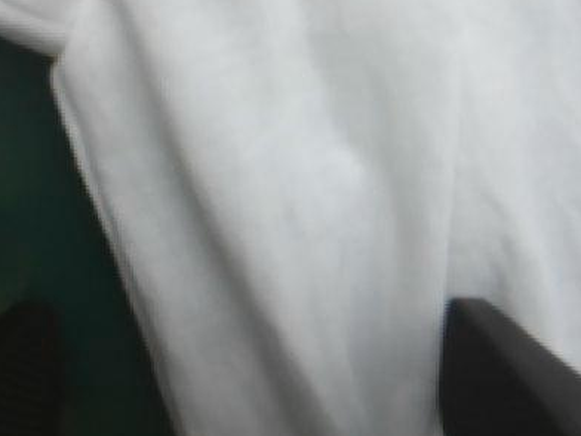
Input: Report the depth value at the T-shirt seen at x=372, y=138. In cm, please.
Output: Maybe 11.3 centimeters.
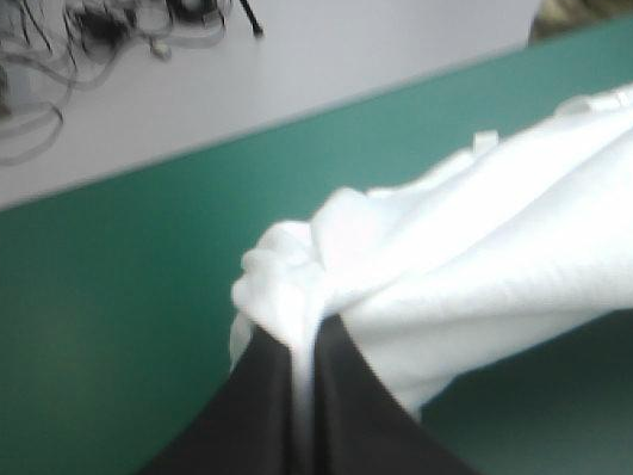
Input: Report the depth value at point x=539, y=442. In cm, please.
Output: Maybe 33.4 centimeters.
